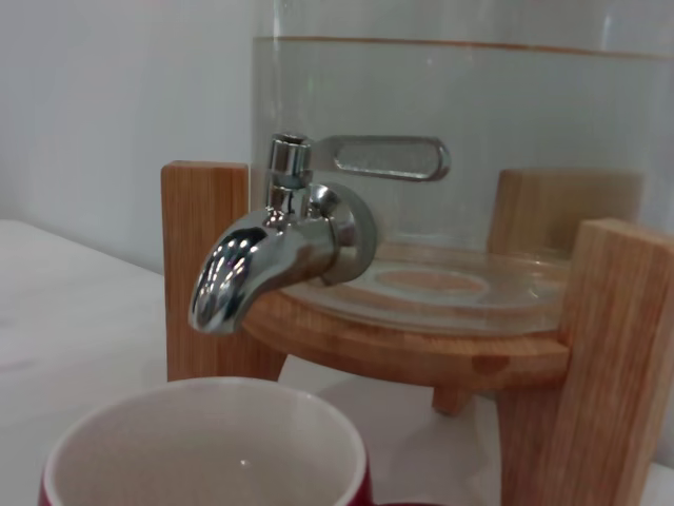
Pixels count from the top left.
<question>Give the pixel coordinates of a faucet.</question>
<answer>276,246</answer>
